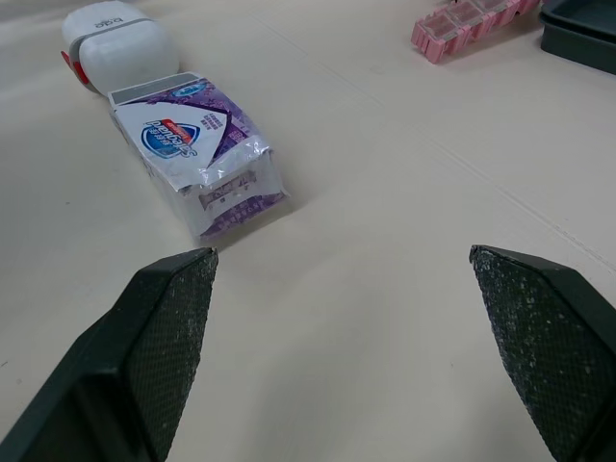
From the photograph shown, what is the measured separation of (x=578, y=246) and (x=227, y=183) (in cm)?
16.3

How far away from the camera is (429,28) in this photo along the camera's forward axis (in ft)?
0.900

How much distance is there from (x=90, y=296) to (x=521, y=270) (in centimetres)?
16.7

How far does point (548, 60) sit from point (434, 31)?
0.308 feet

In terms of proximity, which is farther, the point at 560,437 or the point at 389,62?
the point at 389,62

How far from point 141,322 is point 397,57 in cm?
29.5

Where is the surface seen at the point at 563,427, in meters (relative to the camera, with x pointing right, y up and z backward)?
(0.046, -0.036, -0.066)

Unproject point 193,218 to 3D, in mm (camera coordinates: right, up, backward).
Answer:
(-53, 6, -167)

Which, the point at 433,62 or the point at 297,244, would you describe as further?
the point at 433,62

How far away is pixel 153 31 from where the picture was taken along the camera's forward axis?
252mm

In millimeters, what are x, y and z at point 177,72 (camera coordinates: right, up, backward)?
(-104, 124, -286)

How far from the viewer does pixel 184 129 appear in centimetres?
19.3

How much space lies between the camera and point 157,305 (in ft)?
0.215

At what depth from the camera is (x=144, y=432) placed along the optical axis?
61mm

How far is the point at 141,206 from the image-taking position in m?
0.202

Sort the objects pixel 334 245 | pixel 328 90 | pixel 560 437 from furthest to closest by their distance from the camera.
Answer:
pixel 328 90
pixel 334 245
pixel 560 437

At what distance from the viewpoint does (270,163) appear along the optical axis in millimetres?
177

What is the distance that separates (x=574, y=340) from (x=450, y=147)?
6.95 inches

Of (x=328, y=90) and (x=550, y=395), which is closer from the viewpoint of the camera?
(x=550, y=395)

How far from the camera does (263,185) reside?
0.180m

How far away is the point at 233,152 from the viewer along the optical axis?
0.177m

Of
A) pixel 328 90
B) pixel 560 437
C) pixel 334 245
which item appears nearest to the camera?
pixel 560 437
